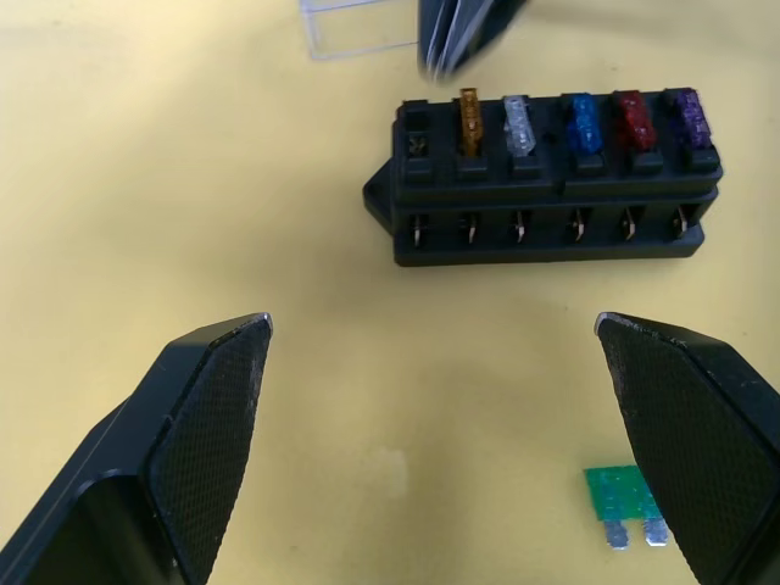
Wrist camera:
Q: Is the black fuse box seen at (600, 191) too wide for a 9 cm grip? (Y/N)
A: N
Q: In the displayed image, does the black fuse box seen at (600, 191) lie down or up relative to the green fuse?
A: up
Q: which way must the green fuse travel sideways to end up centred in the photo?
A: left
